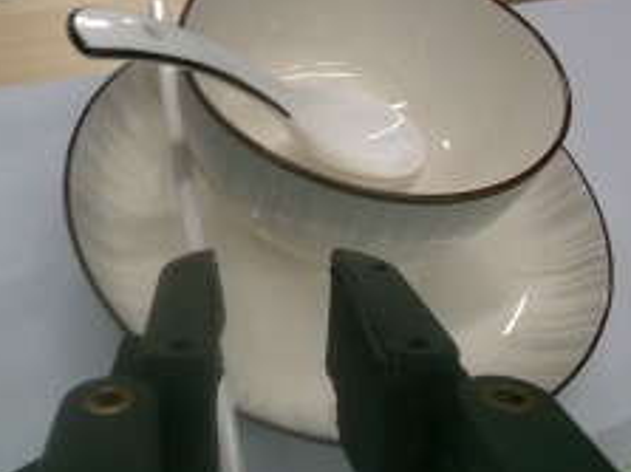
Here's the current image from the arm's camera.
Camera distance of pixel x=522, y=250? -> About 23.2 cm
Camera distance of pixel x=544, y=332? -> About 20.5 cm
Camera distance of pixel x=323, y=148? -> About 21.6 cm
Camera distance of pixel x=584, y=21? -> About 36.7 cm
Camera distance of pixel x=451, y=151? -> About 22.7 cm
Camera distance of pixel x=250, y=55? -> About 21.3 cm
